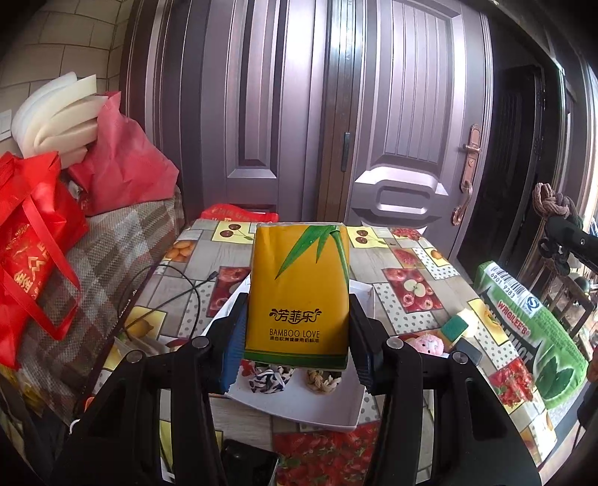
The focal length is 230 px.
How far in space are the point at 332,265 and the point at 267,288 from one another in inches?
1.25

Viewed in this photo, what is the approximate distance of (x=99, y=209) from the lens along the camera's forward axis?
0.436 metres

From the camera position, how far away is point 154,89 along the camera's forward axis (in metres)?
0.551

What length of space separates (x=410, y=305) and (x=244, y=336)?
0.475 metres

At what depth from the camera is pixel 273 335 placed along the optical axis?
0.097 metres

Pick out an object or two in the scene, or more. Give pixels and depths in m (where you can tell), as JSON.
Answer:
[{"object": "blue-white braided knot", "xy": [268, 377], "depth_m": 0.278}, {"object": "green-yellow sponge", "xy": [457, 325], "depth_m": 0.361}, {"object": "fruit-print cloth", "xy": [406, 277], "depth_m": 0.556}, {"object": "phone", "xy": [248, 463]}, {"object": "pink plush", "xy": [427, 342], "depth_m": 0.328}, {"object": "tan braided knot", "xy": [322, 378], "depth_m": 0.295}]

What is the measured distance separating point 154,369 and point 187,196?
85.5 centimetres

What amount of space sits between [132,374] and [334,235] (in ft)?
0.342

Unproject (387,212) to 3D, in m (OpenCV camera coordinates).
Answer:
(0.427, -0.152, 1.011)

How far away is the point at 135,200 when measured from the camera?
49.9cm

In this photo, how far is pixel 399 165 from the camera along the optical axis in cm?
90.5

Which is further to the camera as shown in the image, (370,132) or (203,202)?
(203,202)

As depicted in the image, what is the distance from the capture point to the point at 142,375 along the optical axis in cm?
5.4

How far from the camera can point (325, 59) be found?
619 millimetres

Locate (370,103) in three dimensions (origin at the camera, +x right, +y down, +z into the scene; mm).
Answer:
(303, -578, 777)

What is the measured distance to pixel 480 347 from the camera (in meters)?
0.345

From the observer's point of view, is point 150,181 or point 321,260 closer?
point 321,260

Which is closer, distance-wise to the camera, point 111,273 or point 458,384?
point 458,384
